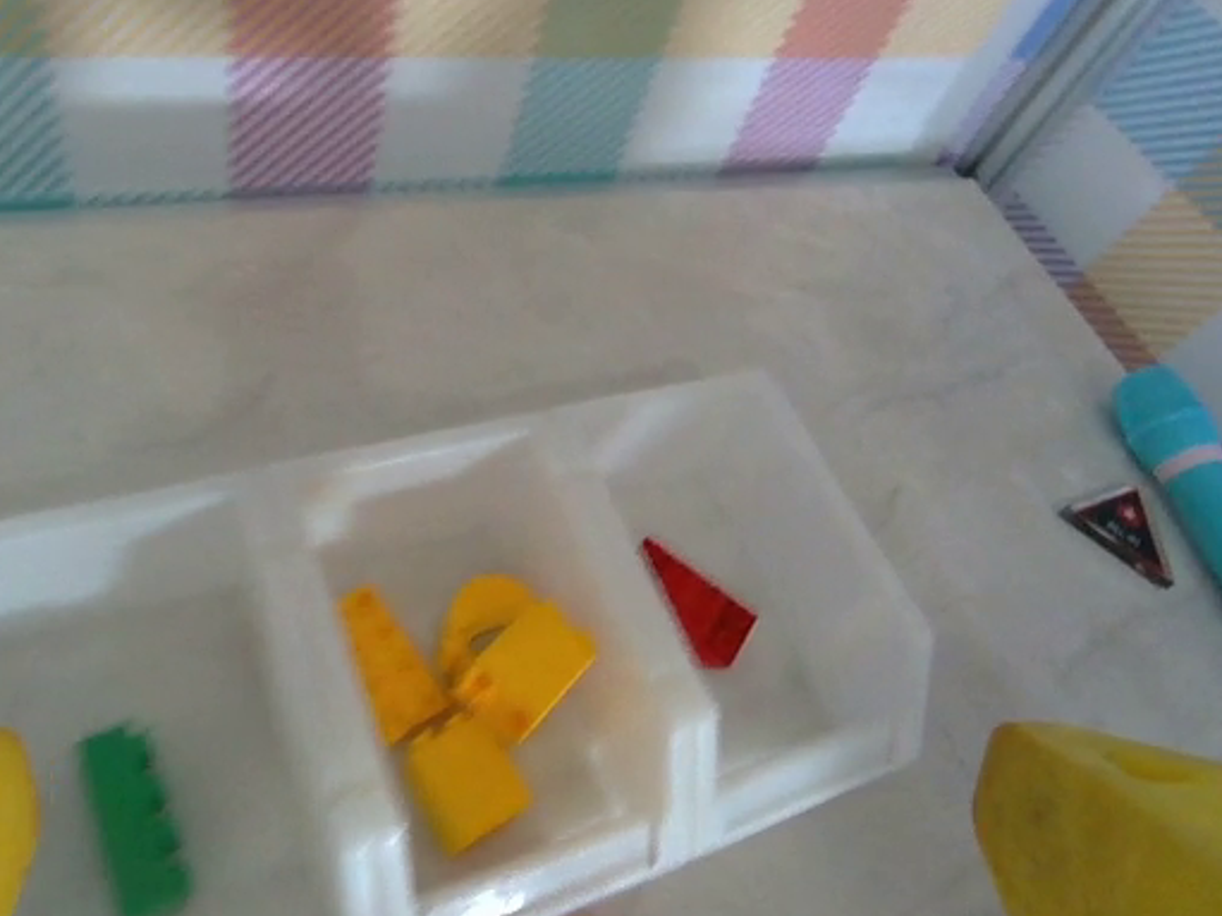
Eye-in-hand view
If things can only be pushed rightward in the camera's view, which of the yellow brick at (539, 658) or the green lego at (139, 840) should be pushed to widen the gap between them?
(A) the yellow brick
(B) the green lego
(A)
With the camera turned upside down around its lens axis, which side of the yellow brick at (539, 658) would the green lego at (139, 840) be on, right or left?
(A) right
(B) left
(A)
